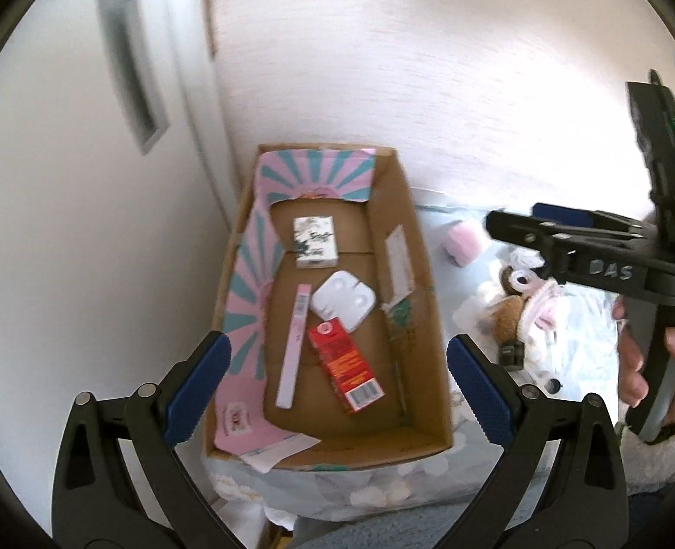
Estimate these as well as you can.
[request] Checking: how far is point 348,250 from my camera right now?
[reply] ~387 mm
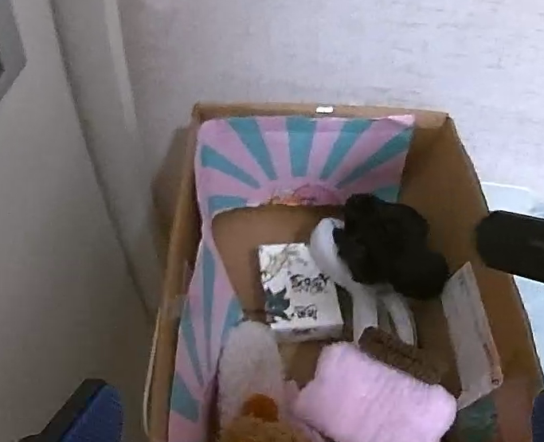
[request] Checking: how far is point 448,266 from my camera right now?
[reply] ~331 mm
